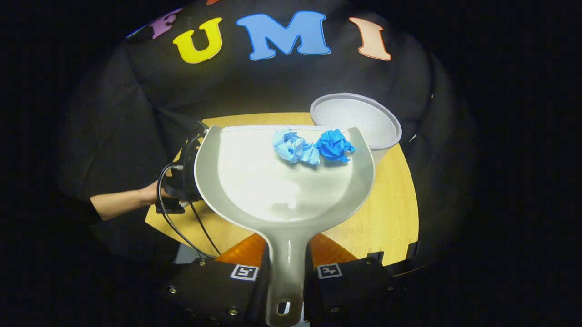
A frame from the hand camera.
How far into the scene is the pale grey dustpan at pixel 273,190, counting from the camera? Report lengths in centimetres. ~16.0 cm
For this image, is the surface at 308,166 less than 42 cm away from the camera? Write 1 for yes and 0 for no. 1
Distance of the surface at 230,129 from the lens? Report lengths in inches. ~7.4 in
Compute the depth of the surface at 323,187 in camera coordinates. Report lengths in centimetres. ~16.1 cm
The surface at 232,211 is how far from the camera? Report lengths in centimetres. ~13.0 cm
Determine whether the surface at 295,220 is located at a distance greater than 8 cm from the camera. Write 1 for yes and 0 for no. 1
